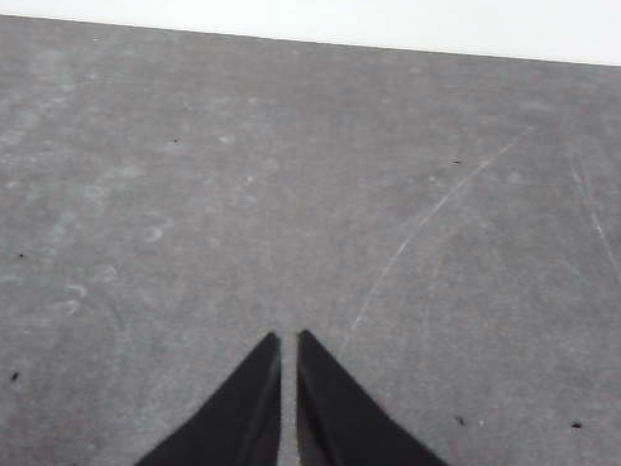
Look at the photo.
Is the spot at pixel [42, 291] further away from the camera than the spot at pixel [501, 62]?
no
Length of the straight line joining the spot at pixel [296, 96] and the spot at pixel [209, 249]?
25.8 cm
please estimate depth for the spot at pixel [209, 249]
34.1 cm
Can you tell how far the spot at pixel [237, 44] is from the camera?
66.0 cm
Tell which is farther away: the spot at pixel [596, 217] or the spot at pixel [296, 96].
the spot at pixel [296, 96]
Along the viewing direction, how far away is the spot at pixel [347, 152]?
46.7 cm
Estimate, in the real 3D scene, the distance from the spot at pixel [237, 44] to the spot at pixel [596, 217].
43.1 cm
